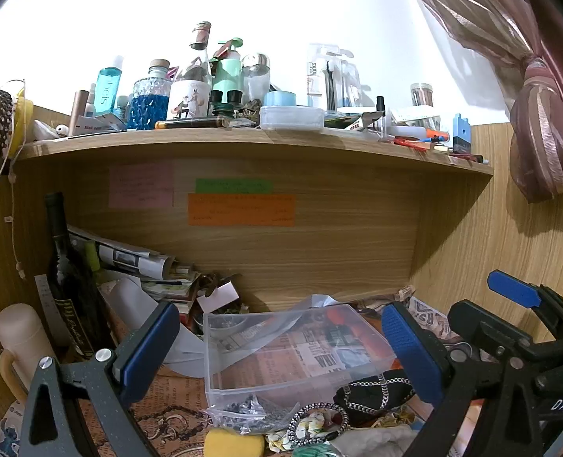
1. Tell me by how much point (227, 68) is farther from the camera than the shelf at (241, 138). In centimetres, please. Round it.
10
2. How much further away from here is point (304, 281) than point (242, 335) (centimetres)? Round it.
12
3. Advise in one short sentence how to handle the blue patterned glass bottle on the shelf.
Grip it gently around its body and keep it upright, as glass can break.
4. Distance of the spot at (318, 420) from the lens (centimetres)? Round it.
20
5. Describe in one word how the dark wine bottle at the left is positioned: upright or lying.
upright
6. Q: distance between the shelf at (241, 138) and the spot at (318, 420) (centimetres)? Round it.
31
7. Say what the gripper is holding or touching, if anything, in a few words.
nothing
